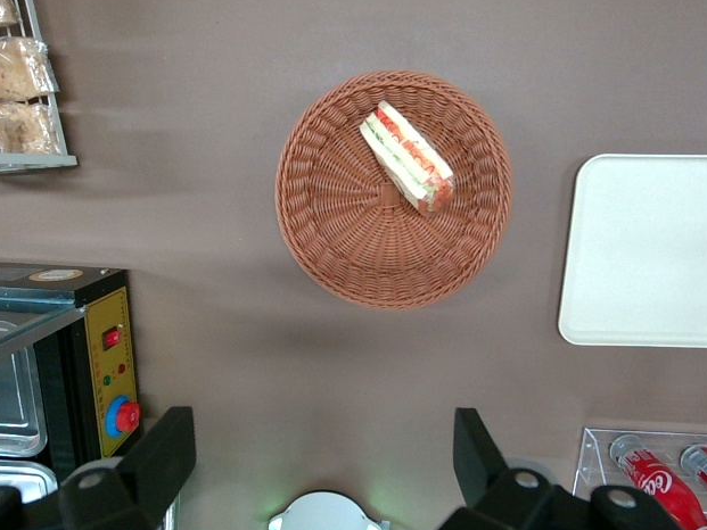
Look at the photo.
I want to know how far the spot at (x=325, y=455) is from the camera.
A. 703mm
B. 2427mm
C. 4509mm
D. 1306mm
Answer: A
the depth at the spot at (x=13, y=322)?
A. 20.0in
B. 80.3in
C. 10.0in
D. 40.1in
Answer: A
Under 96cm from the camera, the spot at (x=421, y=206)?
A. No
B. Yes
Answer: B
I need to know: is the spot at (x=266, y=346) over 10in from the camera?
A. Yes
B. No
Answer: A
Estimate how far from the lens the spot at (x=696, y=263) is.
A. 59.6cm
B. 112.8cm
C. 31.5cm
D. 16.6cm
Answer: A
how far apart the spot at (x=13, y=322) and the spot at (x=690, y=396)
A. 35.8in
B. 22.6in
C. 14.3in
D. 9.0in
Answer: A
